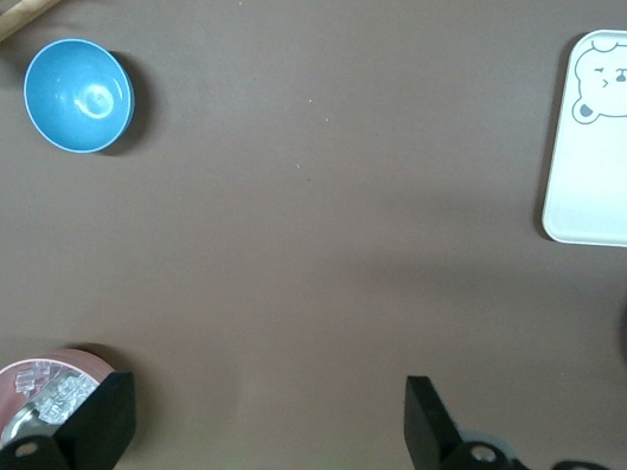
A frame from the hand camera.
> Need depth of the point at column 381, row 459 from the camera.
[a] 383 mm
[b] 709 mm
[b]
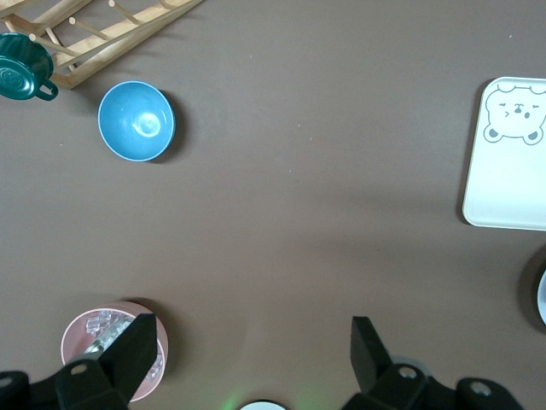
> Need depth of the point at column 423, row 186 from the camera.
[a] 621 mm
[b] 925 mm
[a]
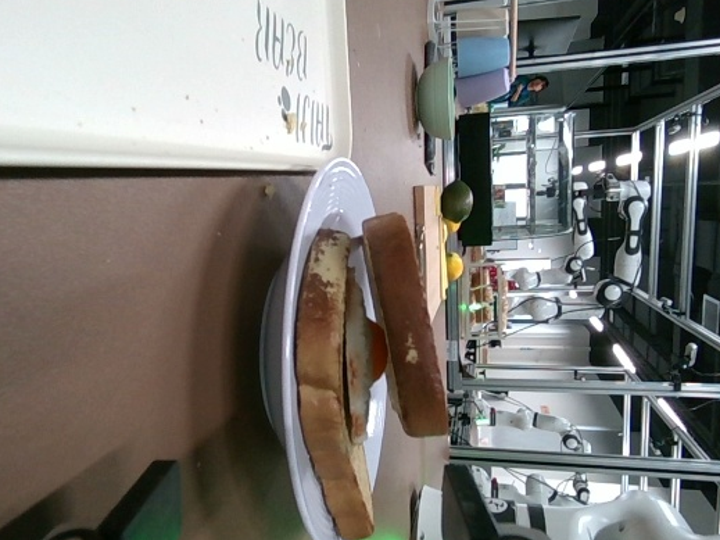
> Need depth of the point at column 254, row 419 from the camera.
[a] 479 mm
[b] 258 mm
[b]
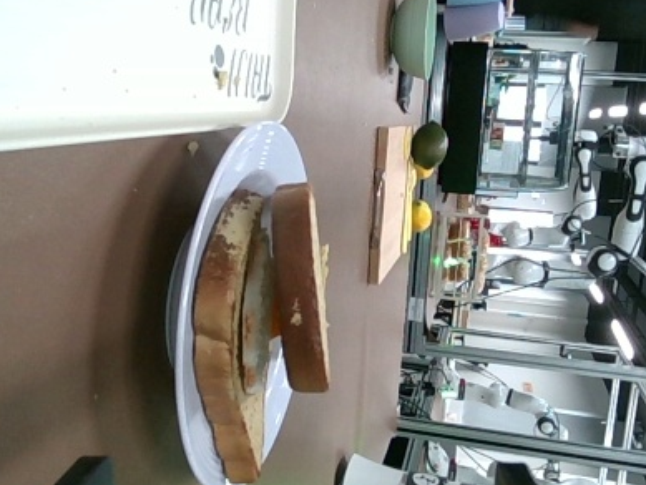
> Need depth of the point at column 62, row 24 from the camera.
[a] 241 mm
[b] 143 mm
[a]
